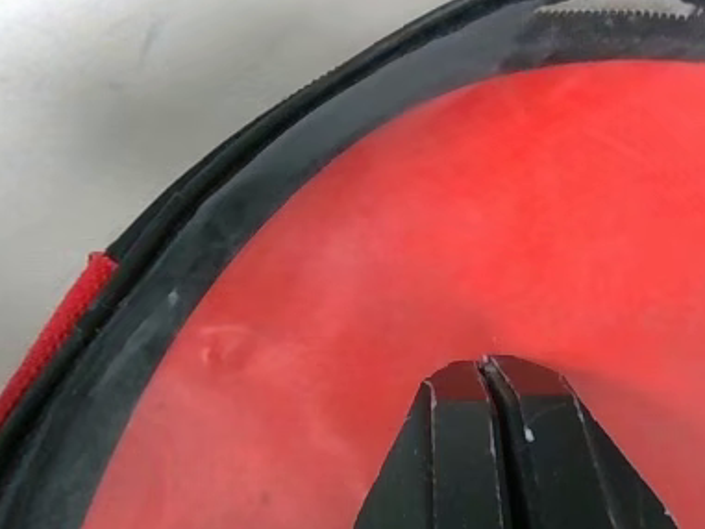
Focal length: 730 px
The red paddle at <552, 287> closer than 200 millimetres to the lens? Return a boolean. true
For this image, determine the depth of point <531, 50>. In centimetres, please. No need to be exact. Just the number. 13
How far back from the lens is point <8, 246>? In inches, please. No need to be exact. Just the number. 5
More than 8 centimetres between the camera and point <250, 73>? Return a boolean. true
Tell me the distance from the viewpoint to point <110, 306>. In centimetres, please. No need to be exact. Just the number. 10
